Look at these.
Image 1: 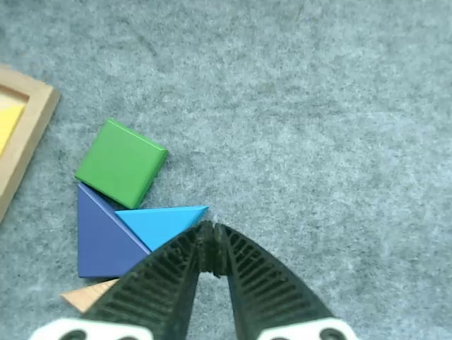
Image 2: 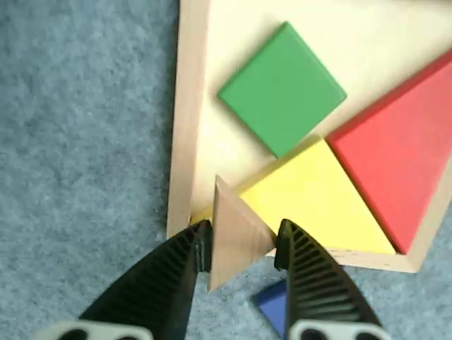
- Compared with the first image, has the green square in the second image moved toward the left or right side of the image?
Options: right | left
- right
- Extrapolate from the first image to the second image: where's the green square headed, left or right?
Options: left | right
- right
